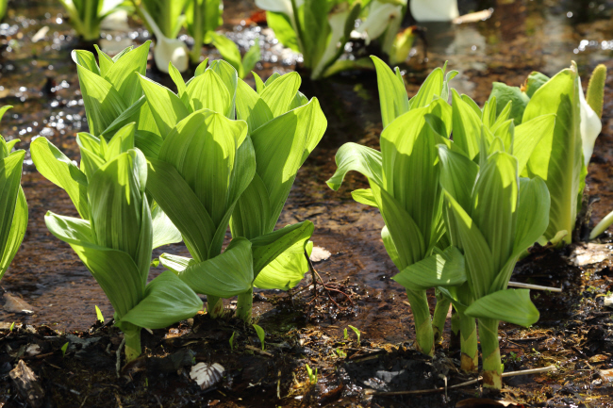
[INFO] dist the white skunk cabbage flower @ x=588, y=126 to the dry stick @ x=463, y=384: 479 millimeters.
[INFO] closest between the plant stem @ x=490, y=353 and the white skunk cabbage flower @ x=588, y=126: The plant stem.
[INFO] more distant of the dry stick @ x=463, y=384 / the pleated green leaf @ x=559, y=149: The pleated green leaf.
